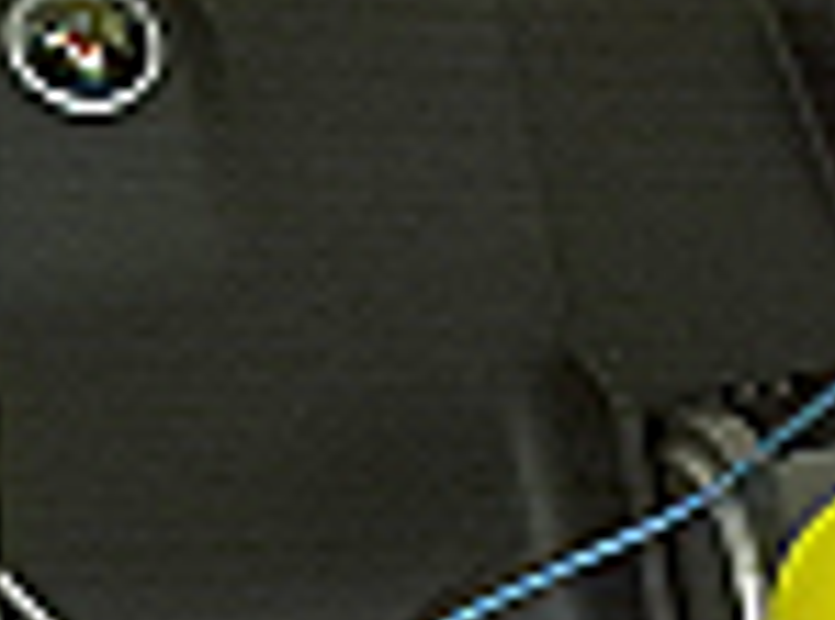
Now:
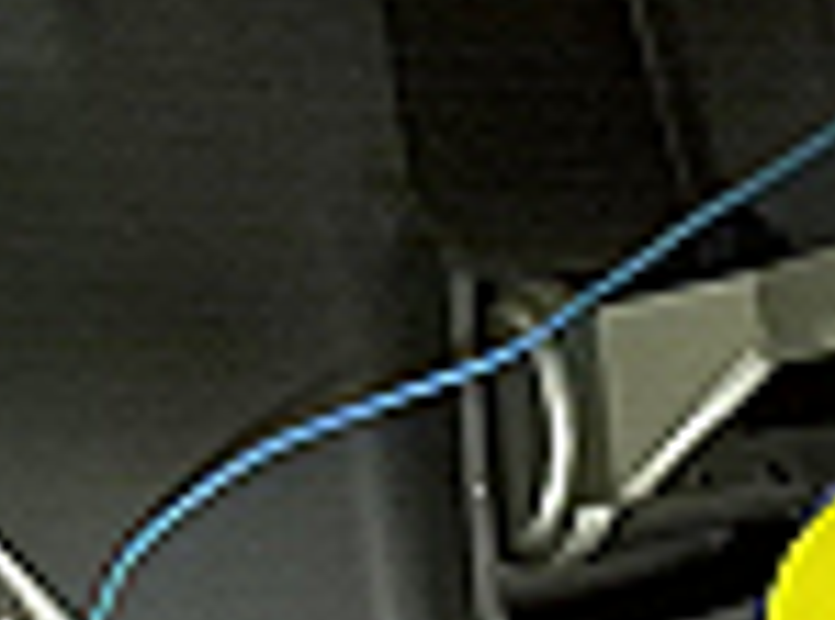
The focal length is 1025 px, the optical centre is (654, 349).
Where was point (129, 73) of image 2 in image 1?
[282, 248]
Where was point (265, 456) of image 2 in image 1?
out of view
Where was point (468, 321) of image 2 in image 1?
[639, 466]
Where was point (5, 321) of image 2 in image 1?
[180, 521]
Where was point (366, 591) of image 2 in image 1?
out of view
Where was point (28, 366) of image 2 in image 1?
[204, 566]
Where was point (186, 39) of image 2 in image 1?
[334, 204]
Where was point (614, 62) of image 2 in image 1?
[778, 143]
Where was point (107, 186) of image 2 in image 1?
[268, 367]
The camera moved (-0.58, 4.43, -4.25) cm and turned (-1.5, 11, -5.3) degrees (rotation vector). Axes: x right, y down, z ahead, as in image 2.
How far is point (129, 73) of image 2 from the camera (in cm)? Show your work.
Match in image 1: (282, 248)
Lens distortion: small
With the camera's turn undone = (282, 248) rotated by (1.5, -11, 5.3) degrees = (52, 163)
Shift in y = 163 - 73 = 90 px
Pixels from centre = 163 - 349 = -186 px
Depth = (focal length · move down - pixels from centre · move ahead) / shift = (1025 · 4.43 - (-186) · (-4.25)) / 90 = (4540.75 - 790.5) / 90 = 3750.25 / 90 = 41.7 cm
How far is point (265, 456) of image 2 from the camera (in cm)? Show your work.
Match in image 1: out of view, so can't triangulate
Depth ≈ 40.1 cm
